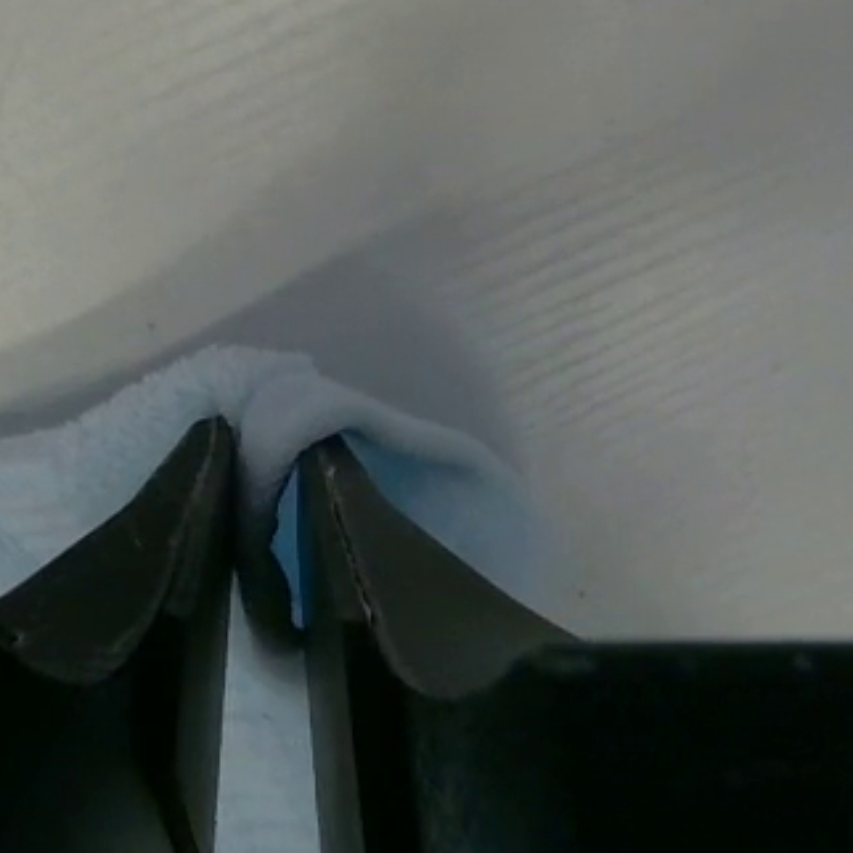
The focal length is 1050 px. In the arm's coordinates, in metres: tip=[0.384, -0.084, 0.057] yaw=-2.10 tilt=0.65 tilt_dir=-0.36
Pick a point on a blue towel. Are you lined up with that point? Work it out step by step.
Blue towel: pixel (41, 449)
Going straight down, the gripper lands at: (297, 358)
Gap right in the image ≈ -0.051 m
Gap up in the image ≈ -0.020 m
Image right, in the arm's axes = (cos(yaw), sin(yaw)) = (cos(-2.10), sin(-2.10)) = (-0.505, -0.863)
Image up, in the arm's axes = (-sin(yaw), cos(yaw)) = (0.863, -0.505)
Move = gap right × image right + gap up × image up = -0.051 × (-0.505, -0.863) + (-0.020) × (0.863, -0.505) = (0.008, 0.054) m
Goal = tip + move = (0.384, -0.084) + (0.008, 0.054) = (0.392, -0.030) m
Length of the move = √(0.008² + 0.054²) = 0.055 m
Lined up (within 0.02 m)? 0.055 ≥ 0.02, so no
